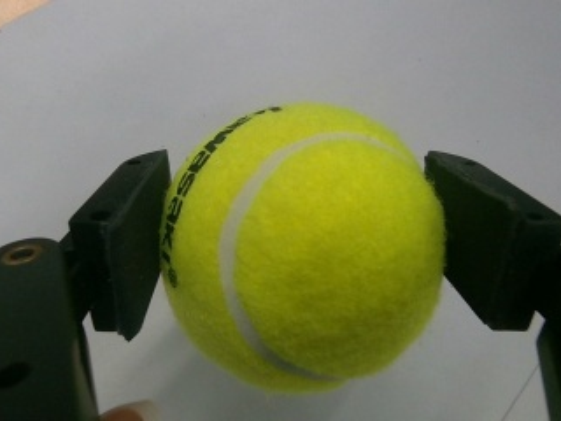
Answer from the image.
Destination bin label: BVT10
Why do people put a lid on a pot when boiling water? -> A lid traps heat, so the water boils sooner.
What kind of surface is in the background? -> It is a plain, pale grey or whitish surface.
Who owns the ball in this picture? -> I can't tell from the photo.
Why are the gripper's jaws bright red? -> They aren't red; they're black.
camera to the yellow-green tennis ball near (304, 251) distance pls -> 5.8 centimetres
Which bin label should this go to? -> Bin BVT10.
